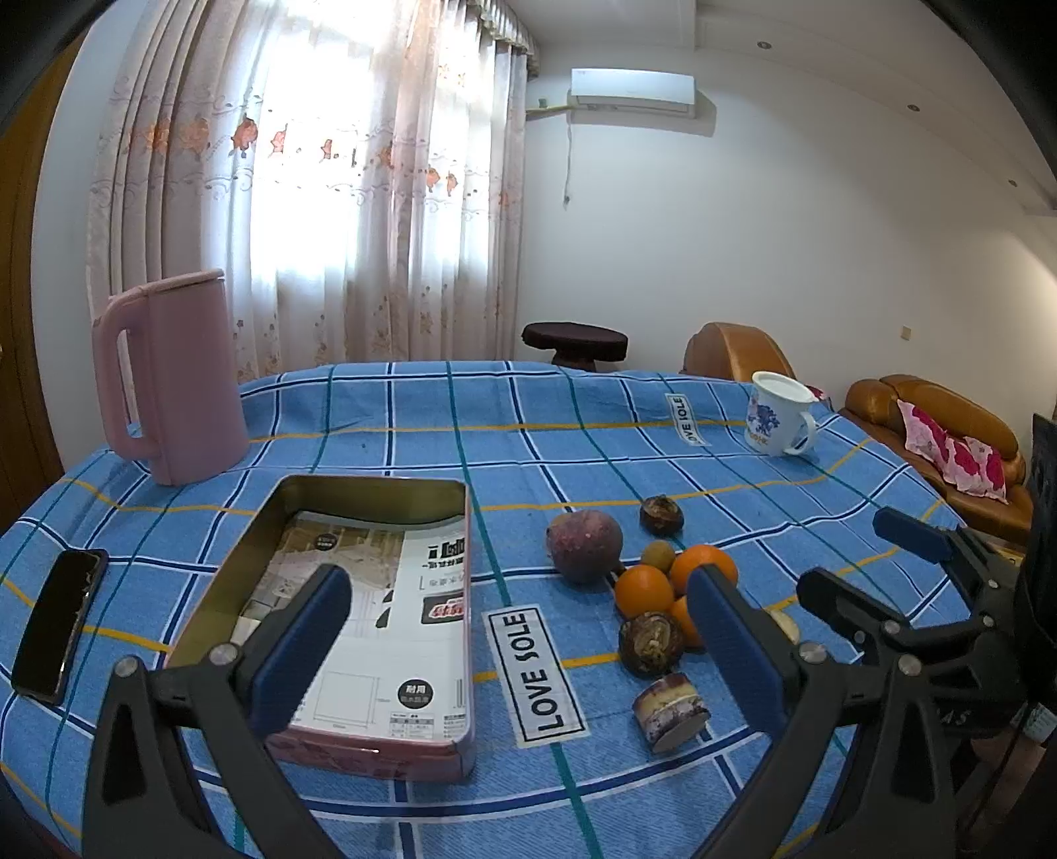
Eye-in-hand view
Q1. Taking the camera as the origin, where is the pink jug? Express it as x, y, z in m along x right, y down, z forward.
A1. (-0.330, -0.094, 0.288)

